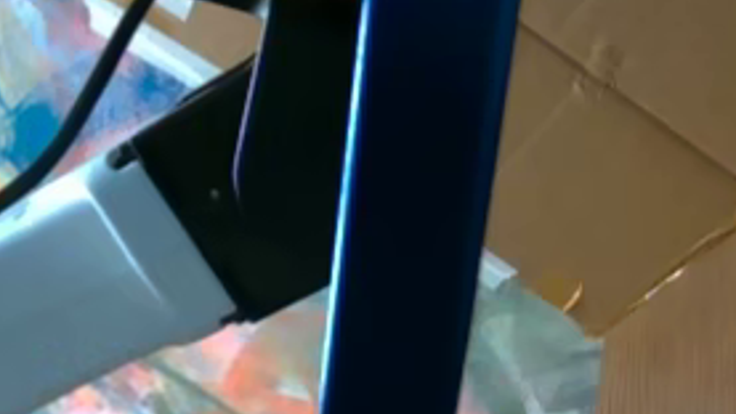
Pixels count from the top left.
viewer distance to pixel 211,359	106 cm.
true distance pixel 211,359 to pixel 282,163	89 cm.
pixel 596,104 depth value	70 cm.
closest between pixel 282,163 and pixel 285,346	Pixel 282,163.
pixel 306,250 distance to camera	23 cm.
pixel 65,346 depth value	24 cm.
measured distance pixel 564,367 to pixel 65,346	72 cm.
